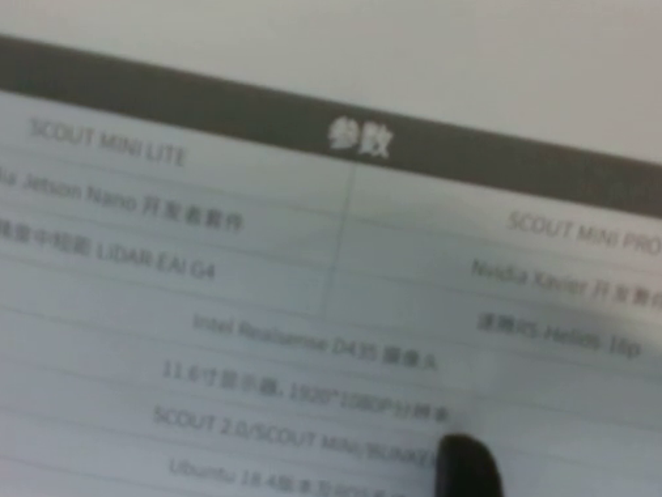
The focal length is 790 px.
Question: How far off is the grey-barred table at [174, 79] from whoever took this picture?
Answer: 12.8 cm

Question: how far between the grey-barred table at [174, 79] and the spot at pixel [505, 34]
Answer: 5.2 cm

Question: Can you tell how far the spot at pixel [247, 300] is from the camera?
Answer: 12.8 cm

